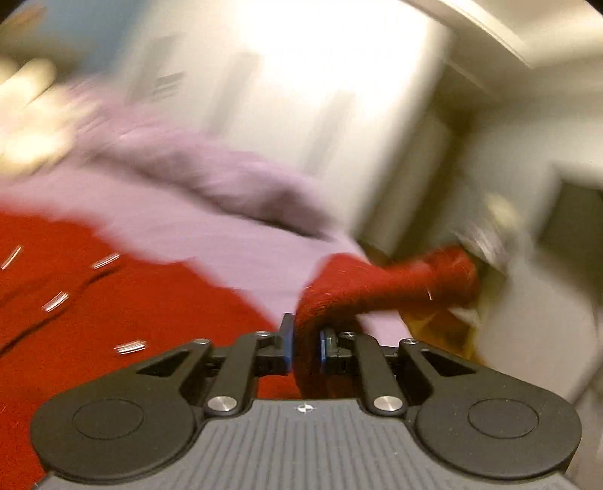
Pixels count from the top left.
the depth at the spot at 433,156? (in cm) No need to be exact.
The camera is 346 cm from the spot at 433,156.
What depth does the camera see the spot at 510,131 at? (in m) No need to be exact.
The spot at 510,131 sits about 2.04 m away.
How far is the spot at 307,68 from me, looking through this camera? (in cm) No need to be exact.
Somewhere near 177 cm.
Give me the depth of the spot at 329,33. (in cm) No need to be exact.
Somewhere near 167 cm.
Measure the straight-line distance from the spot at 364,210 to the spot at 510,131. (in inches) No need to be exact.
Roughly 72 in.
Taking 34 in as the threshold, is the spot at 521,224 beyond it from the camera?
Yes
